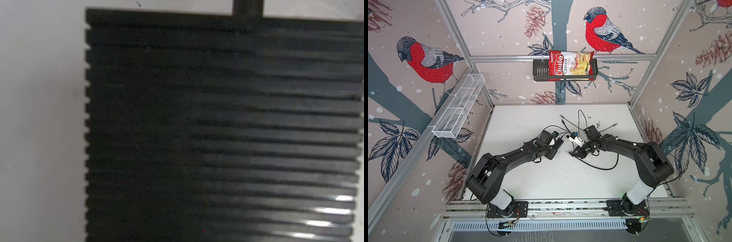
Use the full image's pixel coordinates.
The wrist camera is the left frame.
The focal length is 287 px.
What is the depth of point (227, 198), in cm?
6.8
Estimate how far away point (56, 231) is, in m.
0.156
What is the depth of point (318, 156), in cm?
6.7
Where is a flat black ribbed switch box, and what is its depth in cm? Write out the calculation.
Position in the image: (220, 136)
Opposite edges: (86, 215), (352, 227)
Apparent size = √((352 − 86)² + (227 − 215)²) = 266 px
Real size ≈ 6.3 cm
Distance from the camera = focal length × real size / apparent size = 287 × 6.3 / 266 = 6.8 cm
